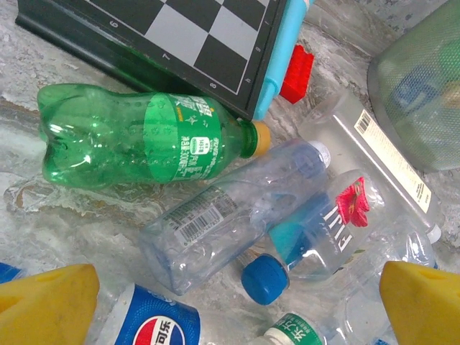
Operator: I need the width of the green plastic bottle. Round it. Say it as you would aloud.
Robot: two inches
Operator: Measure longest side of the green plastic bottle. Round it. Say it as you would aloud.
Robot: six inches
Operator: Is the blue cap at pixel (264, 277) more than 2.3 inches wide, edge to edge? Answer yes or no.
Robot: no
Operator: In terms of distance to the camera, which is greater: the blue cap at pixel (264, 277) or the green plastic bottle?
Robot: the blue cap
